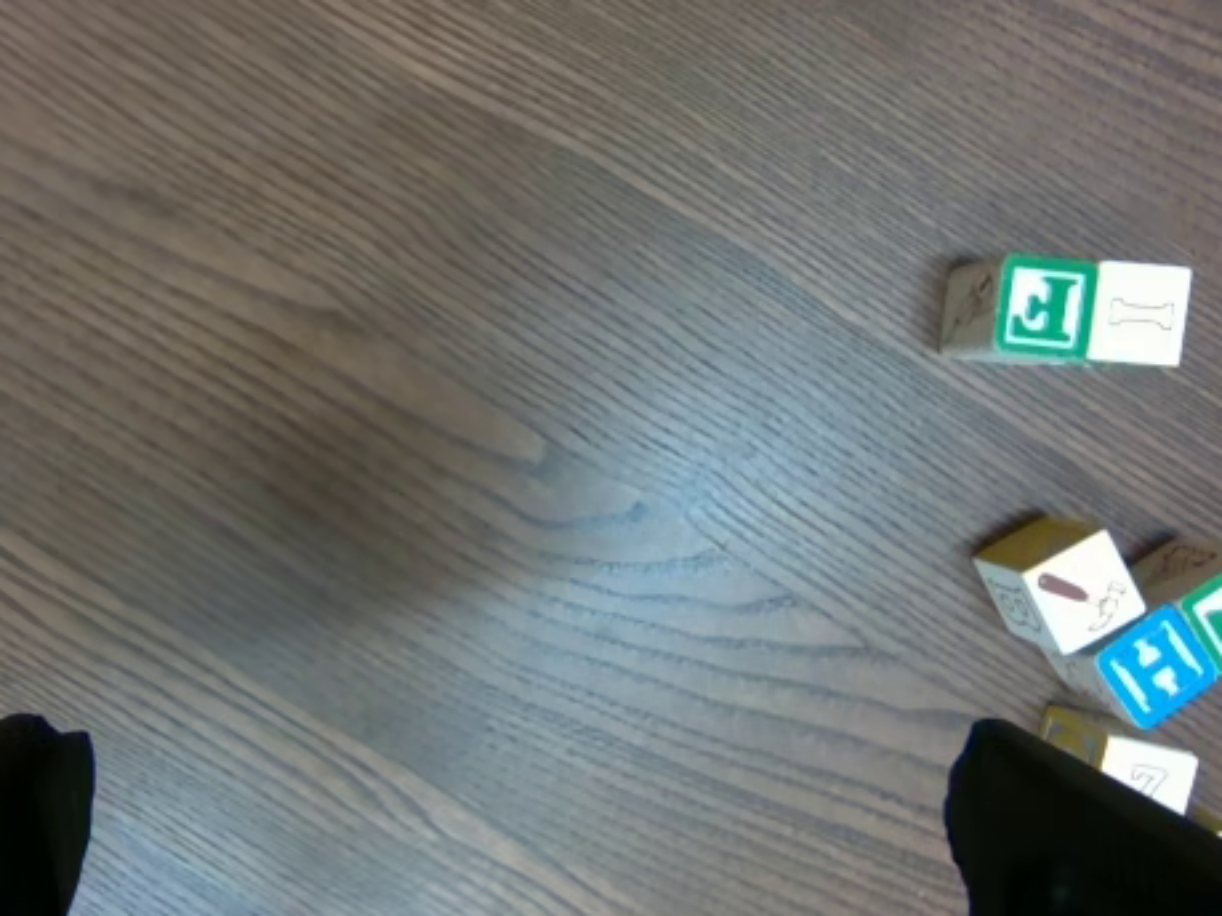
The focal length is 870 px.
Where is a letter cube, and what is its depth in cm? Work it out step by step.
Location: (1055, 571)
Edges: (1029, 524), (1091, 642)
Span in the image = sqrt((1091 - 1029)**2 + (642 - 524)**2) = 133 px
Physical span ~ 4.2 cm
Depth = focal length * physical span / span in the image = 870 * 4.2 / 133 = 27.5 cm
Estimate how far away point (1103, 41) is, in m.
0.293
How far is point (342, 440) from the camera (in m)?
0.295
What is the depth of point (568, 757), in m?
0.303
